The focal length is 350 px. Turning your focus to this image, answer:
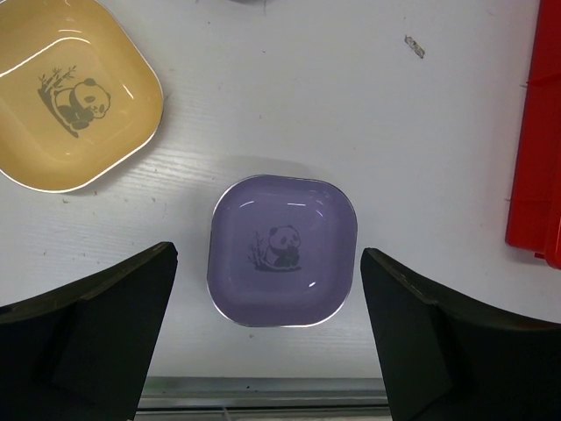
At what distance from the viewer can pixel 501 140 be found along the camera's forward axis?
1.388 feet

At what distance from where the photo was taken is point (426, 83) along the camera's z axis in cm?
39.1

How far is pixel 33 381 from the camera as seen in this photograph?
0.218 feet

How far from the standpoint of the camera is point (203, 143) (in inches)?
13.13

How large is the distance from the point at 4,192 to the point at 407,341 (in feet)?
1.12

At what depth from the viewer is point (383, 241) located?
39.0cm

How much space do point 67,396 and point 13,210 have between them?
289 mm

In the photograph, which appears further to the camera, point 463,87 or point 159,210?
point 463,87

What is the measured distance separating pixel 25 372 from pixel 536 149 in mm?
499

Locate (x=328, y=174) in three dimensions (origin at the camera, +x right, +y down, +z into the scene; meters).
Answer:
(0.051, -0.042, 0.368)

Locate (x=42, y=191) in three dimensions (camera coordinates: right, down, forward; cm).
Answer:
(-19.1, -1.8, 27.4)

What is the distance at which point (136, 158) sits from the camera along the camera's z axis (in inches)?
12.56

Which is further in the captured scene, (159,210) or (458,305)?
(159,210)

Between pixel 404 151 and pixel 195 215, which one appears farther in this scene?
pixel 404 151

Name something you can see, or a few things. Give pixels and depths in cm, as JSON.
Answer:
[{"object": "lavender dish", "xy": [281, 250], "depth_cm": 35.7}, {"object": "yellow dish", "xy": [69, 96], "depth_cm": 29.9}]

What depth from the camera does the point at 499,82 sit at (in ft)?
1.37

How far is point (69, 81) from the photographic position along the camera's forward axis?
0.978 feet

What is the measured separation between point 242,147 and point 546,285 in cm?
44.2
